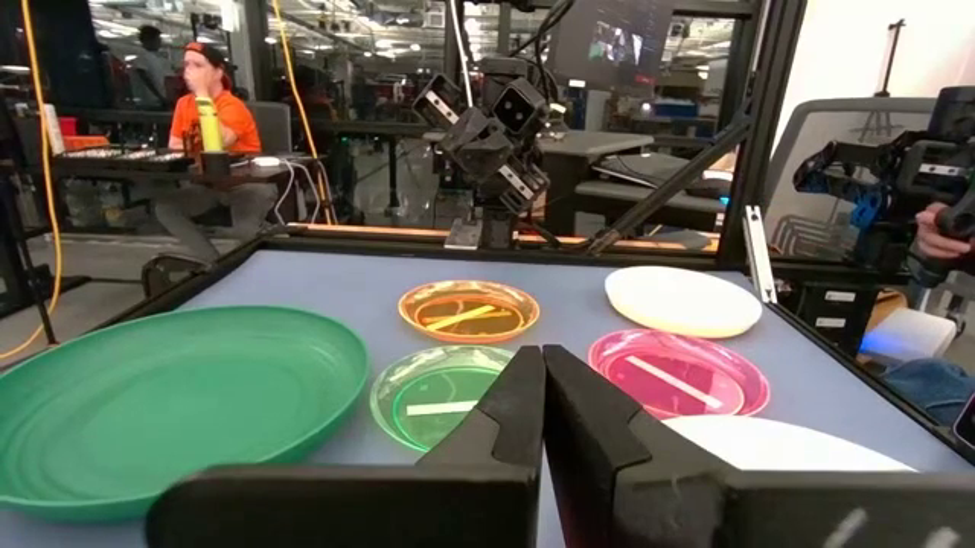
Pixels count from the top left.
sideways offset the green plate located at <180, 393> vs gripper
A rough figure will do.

263 mm left or so.

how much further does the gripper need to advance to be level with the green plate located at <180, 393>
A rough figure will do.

242 mm in the pointing direction.

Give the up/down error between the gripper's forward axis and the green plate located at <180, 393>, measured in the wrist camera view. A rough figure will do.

Target offset 166 mm down.

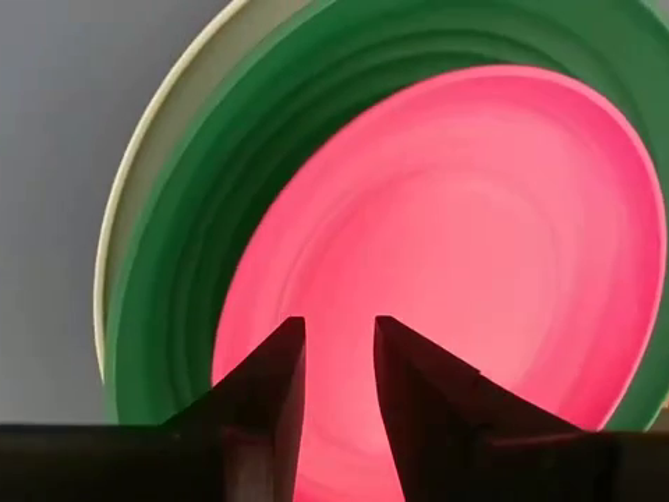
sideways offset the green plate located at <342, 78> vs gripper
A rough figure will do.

3 mm right or so.

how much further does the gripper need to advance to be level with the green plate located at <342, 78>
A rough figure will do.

46 mm in the pointing direction.

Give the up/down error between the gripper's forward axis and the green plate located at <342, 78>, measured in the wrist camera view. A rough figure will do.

Target offset 59 mm up.

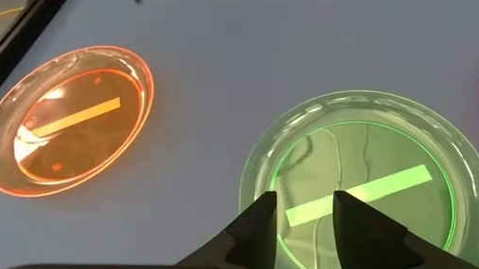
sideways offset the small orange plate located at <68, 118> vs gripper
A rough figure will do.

203 mm left or so.

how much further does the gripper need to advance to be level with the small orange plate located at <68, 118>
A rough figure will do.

178 mm in the pointing direction.

